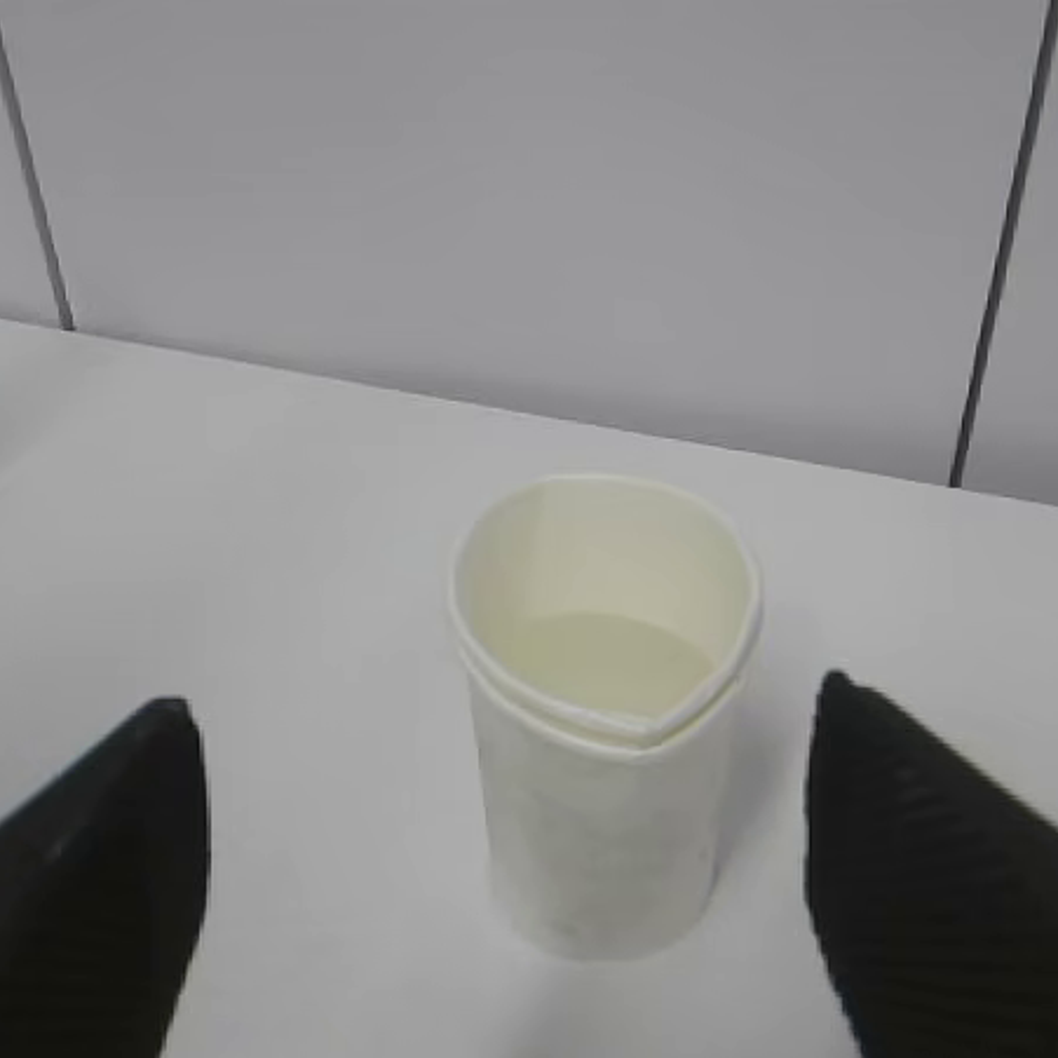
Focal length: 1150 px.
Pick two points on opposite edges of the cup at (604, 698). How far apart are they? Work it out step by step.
Actual size: about 10.8 cm
Endpoints: (604, 477), (604, 958)
Size in the image = 958 - 477 = 481 px
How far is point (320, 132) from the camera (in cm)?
45.1
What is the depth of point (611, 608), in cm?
27.9
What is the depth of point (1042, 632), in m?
0.346
